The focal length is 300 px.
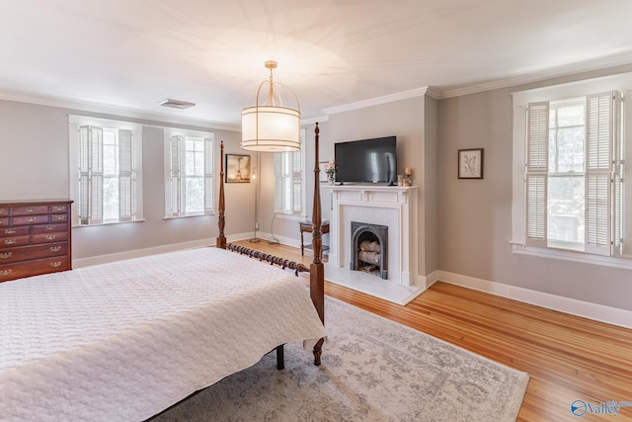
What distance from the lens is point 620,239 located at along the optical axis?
294cm

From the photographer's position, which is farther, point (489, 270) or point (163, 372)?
point (489, 270)

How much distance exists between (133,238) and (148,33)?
3.91 metres

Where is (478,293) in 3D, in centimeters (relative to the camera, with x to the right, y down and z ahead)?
(207, 105, 384)

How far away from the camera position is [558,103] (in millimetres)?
3234

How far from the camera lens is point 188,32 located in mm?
2357

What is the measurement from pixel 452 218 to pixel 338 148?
1.96 meters

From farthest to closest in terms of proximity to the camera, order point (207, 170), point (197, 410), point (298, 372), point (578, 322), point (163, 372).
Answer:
point (207, 170) → point (578, 322) → point (298, 372) → point (197, 410) → point (163, 372)

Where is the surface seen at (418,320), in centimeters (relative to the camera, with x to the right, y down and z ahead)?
(106, 114, 312)

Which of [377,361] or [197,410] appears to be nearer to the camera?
[197,410]

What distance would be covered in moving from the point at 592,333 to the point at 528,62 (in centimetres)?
269

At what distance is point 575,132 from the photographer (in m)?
3.16

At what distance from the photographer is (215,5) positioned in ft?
6.59

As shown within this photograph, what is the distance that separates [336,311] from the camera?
329 cm

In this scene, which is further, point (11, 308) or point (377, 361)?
point (377, 361)

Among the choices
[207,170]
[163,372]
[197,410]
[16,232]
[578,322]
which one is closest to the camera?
[163,372]

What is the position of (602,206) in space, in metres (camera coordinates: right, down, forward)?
(2.84, -0.05, 2.98)

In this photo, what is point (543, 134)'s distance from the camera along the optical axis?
10.9 feet

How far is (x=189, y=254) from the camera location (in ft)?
9.34

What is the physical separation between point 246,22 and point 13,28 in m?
1.81

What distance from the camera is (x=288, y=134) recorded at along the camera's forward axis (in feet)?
8.32

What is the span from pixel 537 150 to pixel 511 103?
652 mm

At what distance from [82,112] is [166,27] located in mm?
3390
